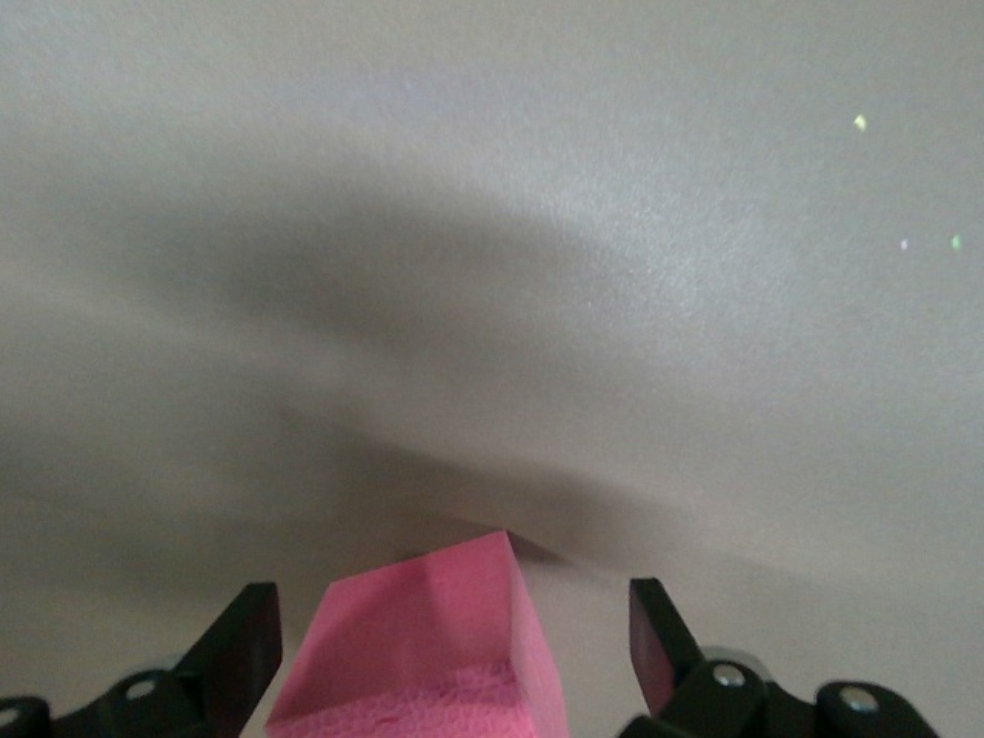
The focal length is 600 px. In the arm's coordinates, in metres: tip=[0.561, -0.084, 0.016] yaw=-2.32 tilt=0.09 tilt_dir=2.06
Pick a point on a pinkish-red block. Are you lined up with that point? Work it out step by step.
Pinkish-red block: at (431, 652)
Going straight down, the gripper lands at: (456, 588)
Error right in the picture ≈ -0.003 m
Error up in the picture ≈ 0.006 m (measured in the arm's xy plane; from this camera angle, the point appears below the landing spot)
Picture right, in the arm's axes = (cos(yaw), sin(yaw)) = (cos(-2.32), sin(-2.32)) = (-0.681, -0.732)
Picture up, in the arm's axes = (-sin(yaw), cos(yaw)) = (0.732, -0.681)
Move = error right × picture right + error up × picture up = -0.003 × (-0.681, -0.732) + 0.006 × (0.732, -0.681) = (0.006, -0.002) m
New position = tip + move = (0.561, -0.084) + (0.006, -0.002) = (0.567, -0.086) m
Distance to move = √(0.006² + (-0.002)²) = 0.006 m
Lined up (within 0.02 m)? 0.006 < 0.02, so yes
